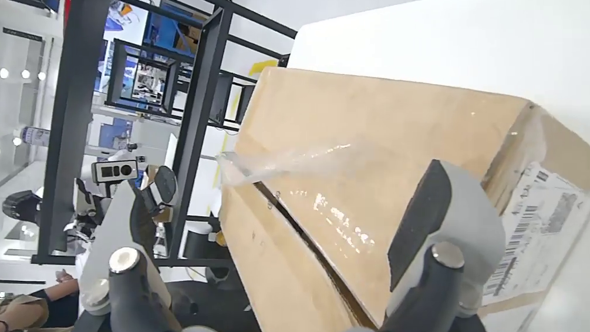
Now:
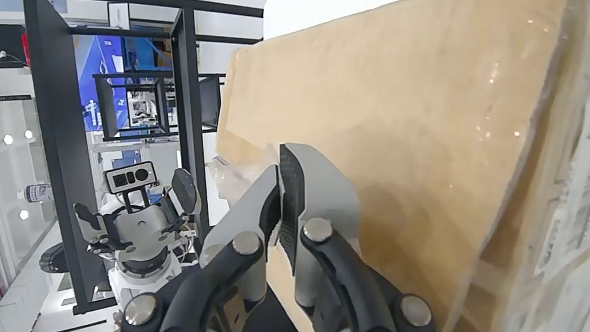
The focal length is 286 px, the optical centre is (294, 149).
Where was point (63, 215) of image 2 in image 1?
[50, 167]
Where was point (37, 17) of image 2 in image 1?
out of view
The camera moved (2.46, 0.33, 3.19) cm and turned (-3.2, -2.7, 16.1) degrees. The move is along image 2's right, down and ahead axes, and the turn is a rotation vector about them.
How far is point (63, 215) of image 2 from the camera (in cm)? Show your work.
Match in image 1: (50, 167)
Lens distortion: too large to triangulate
Estimated depth ≈ 64.9 cm
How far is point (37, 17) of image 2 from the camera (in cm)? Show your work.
Match in image 1: out of view, so can't triangulate
Estimated depth ≈ 54.5 cm
